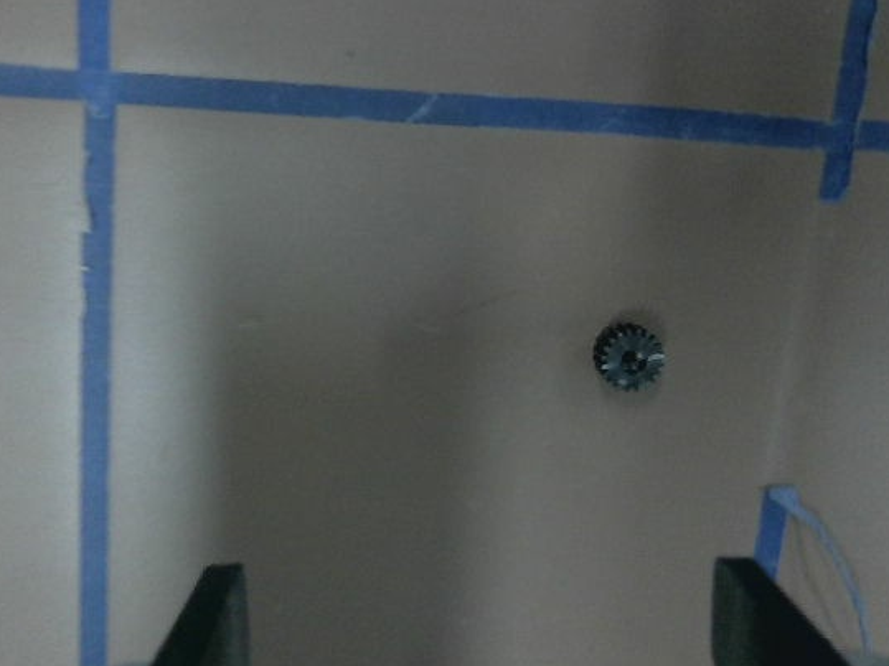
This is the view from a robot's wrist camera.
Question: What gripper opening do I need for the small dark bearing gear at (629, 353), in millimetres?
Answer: roughly 24 mm

